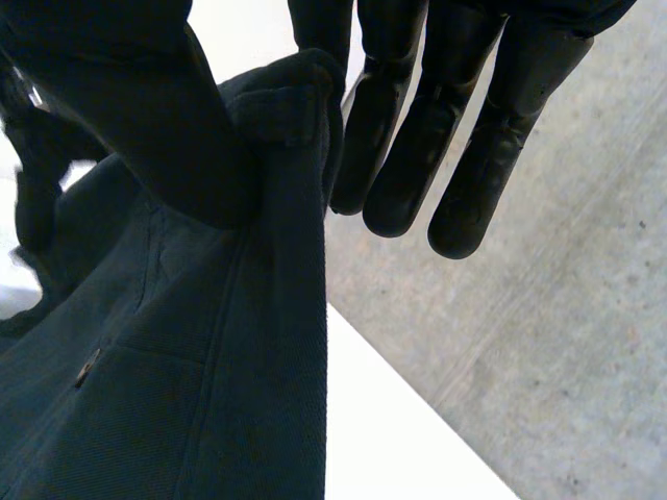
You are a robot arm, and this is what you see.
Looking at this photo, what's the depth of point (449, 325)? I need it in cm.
Around 73cm.
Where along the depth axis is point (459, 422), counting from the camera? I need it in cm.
69cm from the camera.
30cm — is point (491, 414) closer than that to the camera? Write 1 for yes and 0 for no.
0
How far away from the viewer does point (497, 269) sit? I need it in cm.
The camera is 69cm from point (497, 269).
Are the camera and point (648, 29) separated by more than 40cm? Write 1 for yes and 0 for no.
1
